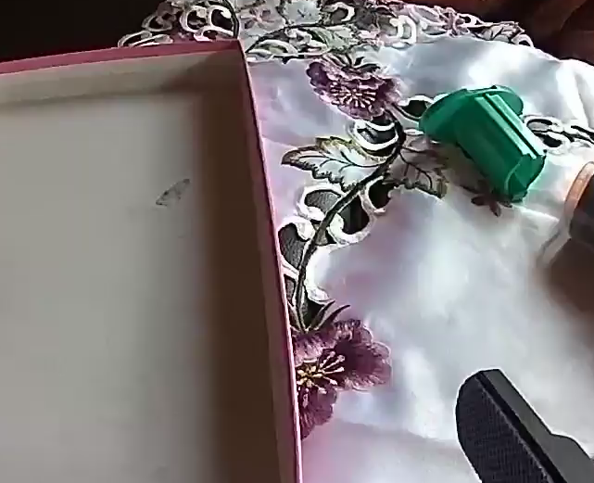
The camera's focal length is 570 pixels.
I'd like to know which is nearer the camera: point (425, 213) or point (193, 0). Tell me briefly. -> Point (425, 213) is the nearer one.
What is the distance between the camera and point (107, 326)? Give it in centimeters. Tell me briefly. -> 22.9 centimetres or so.
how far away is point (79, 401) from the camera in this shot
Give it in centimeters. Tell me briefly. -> The depth is 20.3 centimetres.
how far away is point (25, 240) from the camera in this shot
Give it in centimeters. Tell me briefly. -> Estimated at 25.9 centimetres.
